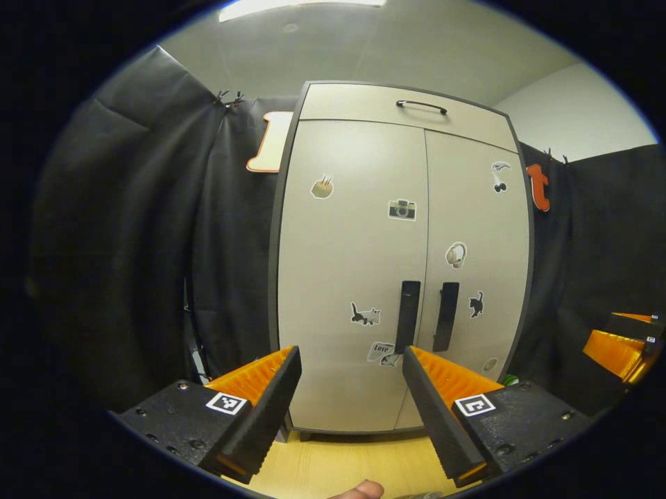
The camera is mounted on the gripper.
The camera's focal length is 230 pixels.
Out of the point at (220, 174) and the point at (519, 290), the one further from the camera is the point at (220, 174).
Looking at the point at (268, 393) and the pale cabinet at (397, 228), the camera sits closer to the point at (268, 393).
The z-distance from the camera to the thin handle at (422, 105) is 35.2 cm.
Looking at the point at (239, 209) and the point at (451, 273), the camera sits closer to the point at (451, 273).
The distance between the camera and the point at (429, 190) comes out to 33.8 cm.
